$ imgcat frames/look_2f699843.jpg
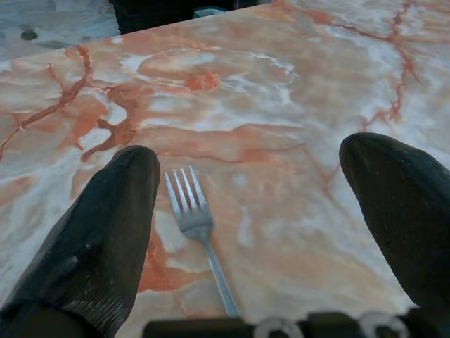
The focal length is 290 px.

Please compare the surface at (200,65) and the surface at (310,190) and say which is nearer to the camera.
the surface at (310,190)
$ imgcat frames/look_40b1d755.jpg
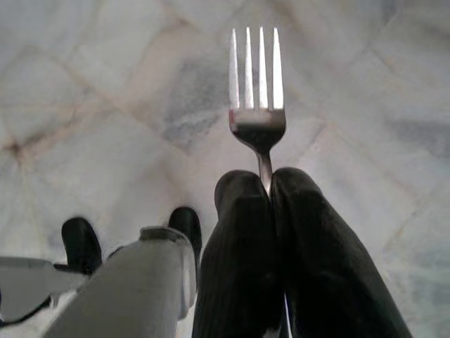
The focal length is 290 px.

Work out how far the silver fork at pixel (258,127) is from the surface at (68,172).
~654 millimetres
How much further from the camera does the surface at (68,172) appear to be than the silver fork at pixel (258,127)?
~538 millimetres
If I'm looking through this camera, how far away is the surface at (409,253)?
~626 millimetres
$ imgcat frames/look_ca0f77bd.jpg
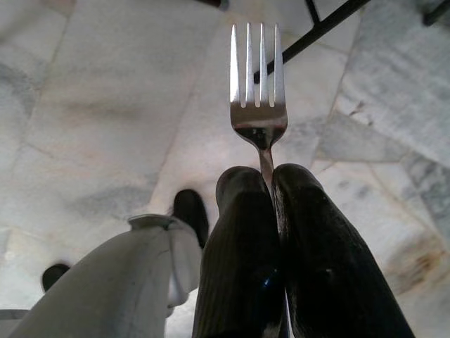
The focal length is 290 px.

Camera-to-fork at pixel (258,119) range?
~115 millimetres
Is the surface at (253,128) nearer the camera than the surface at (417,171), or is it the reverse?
the surface at (253,128)
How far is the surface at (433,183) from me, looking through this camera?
~663 millimetres
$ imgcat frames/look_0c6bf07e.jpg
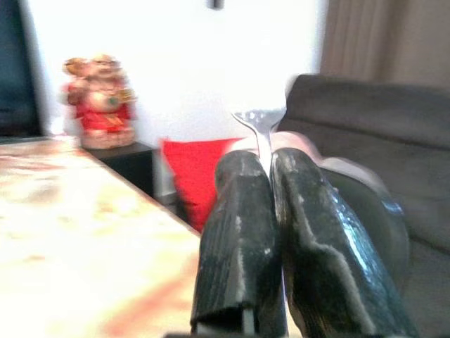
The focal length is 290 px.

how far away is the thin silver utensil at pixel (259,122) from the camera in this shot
~117 millimetres
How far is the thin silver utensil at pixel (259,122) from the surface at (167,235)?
~266 millimetres
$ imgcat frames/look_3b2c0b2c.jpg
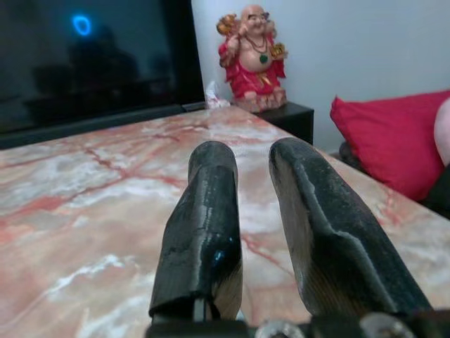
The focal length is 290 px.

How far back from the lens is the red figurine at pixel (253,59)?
~1245 millimetres
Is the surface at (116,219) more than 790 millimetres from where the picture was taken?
no
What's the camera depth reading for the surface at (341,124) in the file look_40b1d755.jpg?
~629 millimetres
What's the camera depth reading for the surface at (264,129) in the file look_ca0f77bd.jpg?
~116 millimetres
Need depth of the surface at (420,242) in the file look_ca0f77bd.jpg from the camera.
~666 millimetres
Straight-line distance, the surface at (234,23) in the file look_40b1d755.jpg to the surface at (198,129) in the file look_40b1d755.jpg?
~257 millimetres
